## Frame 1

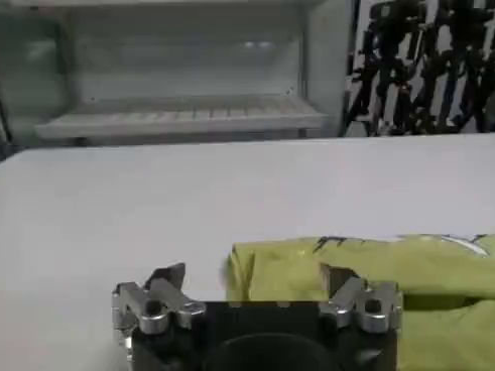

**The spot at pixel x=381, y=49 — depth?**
45.3 in

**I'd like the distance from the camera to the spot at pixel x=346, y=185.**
17.2 in

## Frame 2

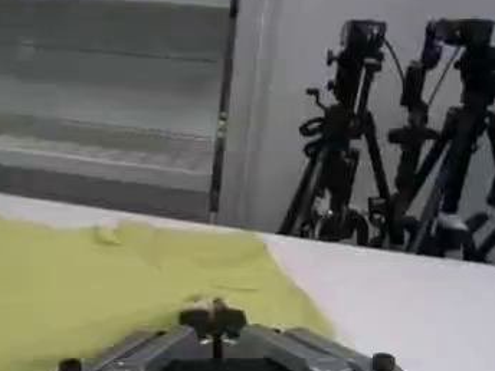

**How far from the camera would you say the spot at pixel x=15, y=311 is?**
12.8 in

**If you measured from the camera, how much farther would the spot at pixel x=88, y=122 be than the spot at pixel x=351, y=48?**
14.2 in

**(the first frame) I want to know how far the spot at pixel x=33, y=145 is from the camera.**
39.0 in

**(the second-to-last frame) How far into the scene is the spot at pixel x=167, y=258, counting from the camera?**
11.6 in

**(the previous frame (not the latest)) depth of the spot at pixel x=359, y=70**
51.2 in

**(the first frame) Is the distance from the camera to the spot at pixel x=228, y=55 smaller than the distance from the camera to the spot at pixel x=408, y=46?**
no

